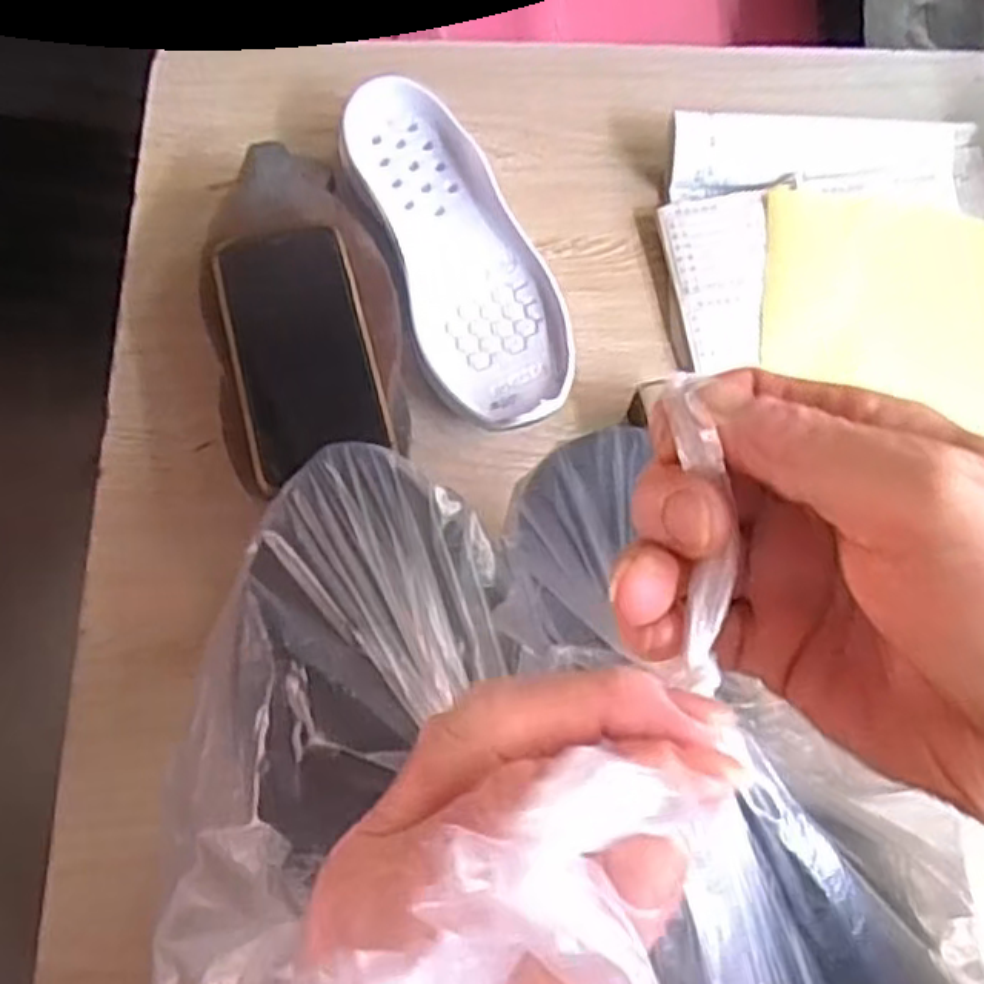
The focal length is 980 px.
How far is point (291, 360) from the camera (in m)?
0.567
